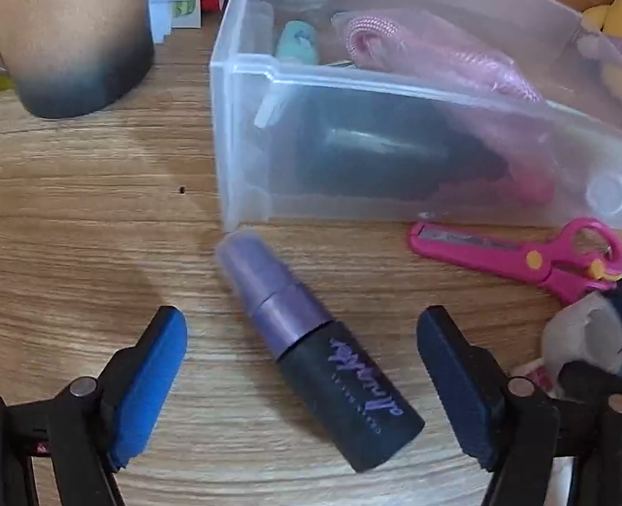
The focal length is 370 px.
Input: Depth reading at point (365, 163)?
(a) 5 in
(b) 3 in
(c) 8 in
Output: (a) 5 in
Input: Depth reading at point (224, 450)?
(a) 19 in
(b) 4 in
(c) 9 in
Output: (b) 4 in
Input: Depth reading at point (244, 11)?
(a) 4 in
(b) 15 in
(c) 30 in
(d) 7 in
Output: (a) 4 in
Input: Depth reading at point (288, 116)?
(a) 2 in
(b) 4 in
Output: (b) 4 in
Input: Depth reading at point (376, 492)?
(a) 2 in
(b) 4 in
(c) 17 in
(d) 8 in
Output: (b) 4 in
